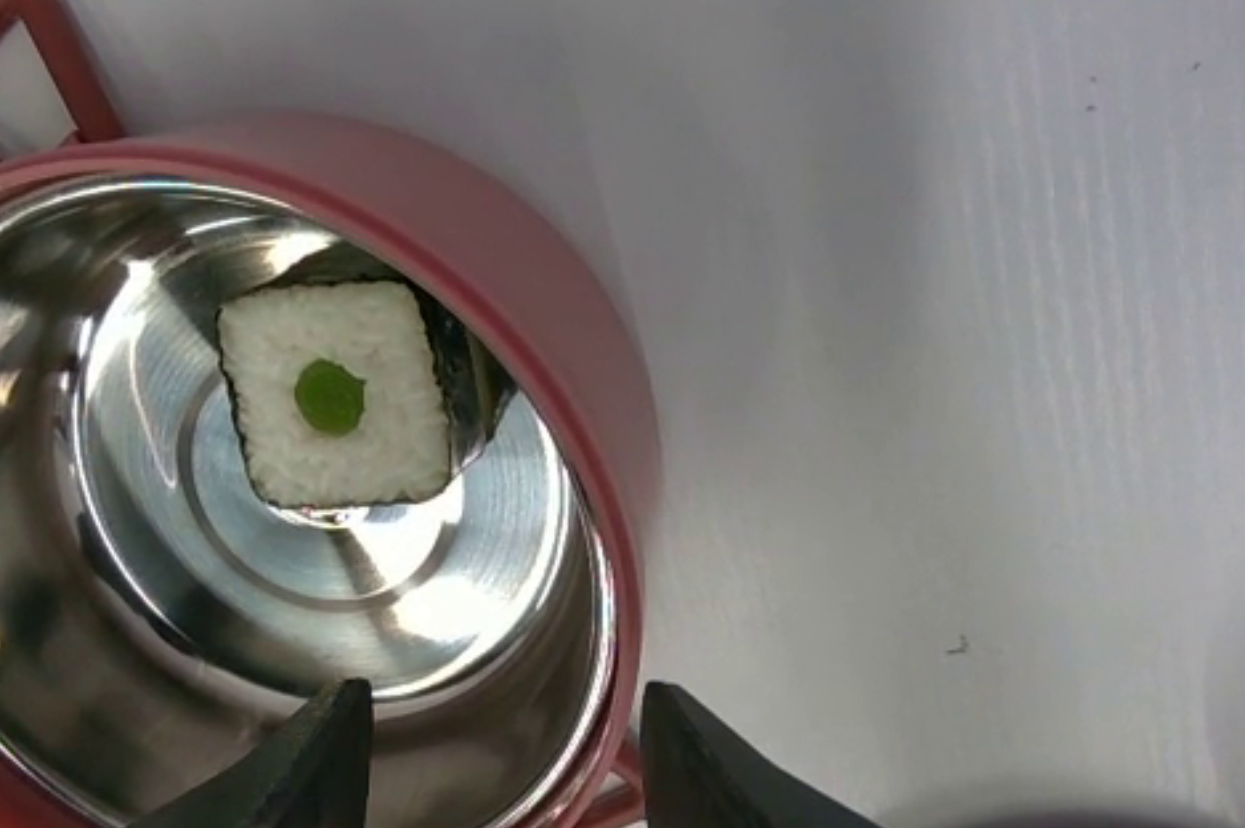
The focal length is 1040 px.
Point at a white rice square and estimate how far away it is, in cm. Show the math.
Position in the image: (365, 330)
Endpoints: (323, 286), (347, 505)
Span in pixels = √((347 - 323)² + (505 - 286)²) = 220 px
True span ≈ 4.0 cm
Distance from the camera = focal length × true span / span in pixels = 1040 × 4.0 / 220 = 18.9 cm
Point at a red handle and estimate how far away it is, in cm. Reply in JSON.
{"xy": [6, 1], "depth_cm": 18.9}
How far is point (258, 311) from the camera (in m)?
0.18
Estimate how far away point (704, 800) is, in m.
0.10
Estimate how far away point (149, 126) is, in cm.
20.0
